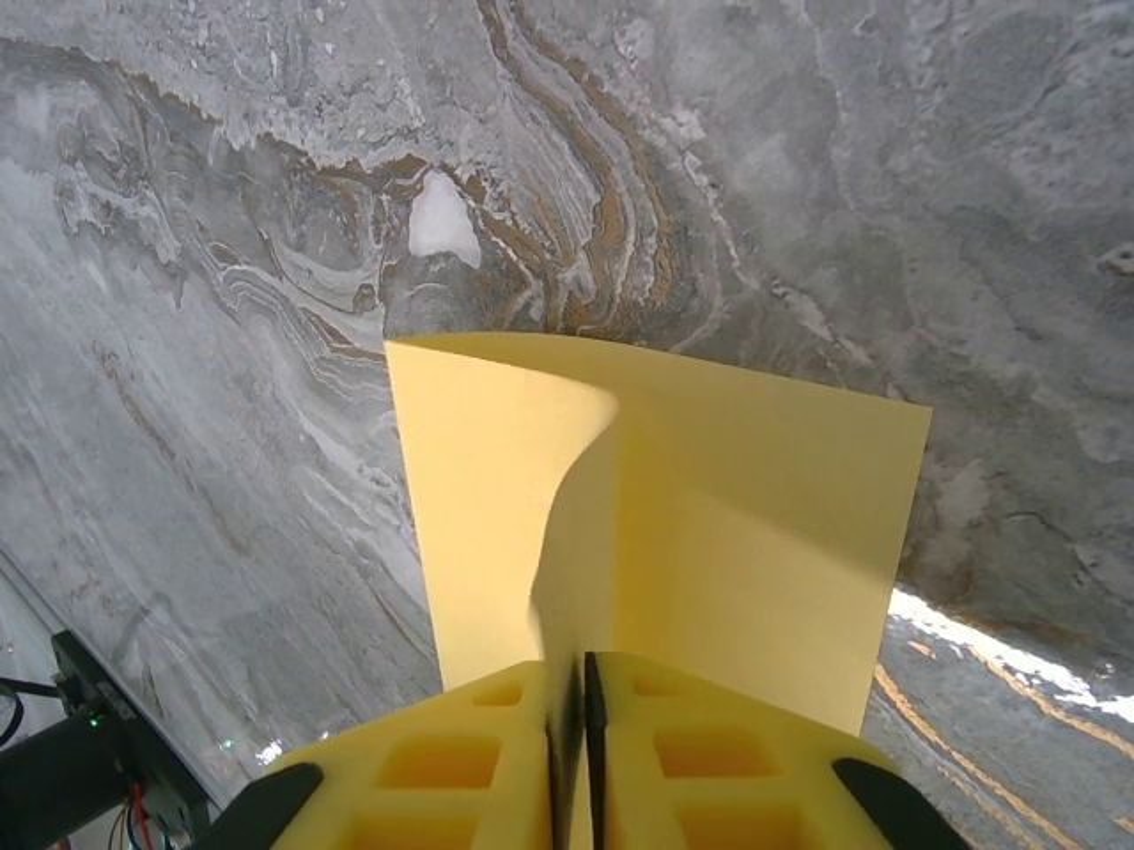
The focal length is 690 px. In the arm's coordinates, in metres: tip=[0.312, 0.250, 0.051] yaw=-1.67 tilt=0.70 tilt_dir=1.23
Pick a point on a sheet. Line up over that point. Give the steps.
Sheet: pixel (762, 533)
Spot straight below the gripper: (699, 587)
Gap right in the picture ≈ 0.010 m
Gap up in the picture ≈ 0.013 m
Picture right, in the arm's axes = (cos(yaw), sin(yaw)) = (cos(-1.67), sin(-1.67)) = (-0.099, -0.995)
Picture up, in the arm's axes = (-sin(yaw), cos(yaw)) = (0.995, -0.099)
Move = gap right × picture right + gap up × picture up = 0.010 × (-0.099, -0.995) + 0.013 × (0.995, -0.099) = (0.012, -0.011) m
Target = tip + move = (0.312, 0.250) + (0.012, -0.011) = (0.324, 0.239) m
Length of the move = √(0.012² + (-0.011)²) = 0.016 m
Lined up to begin with (within 0.02 m)? 0.016 < 0.02, so yes
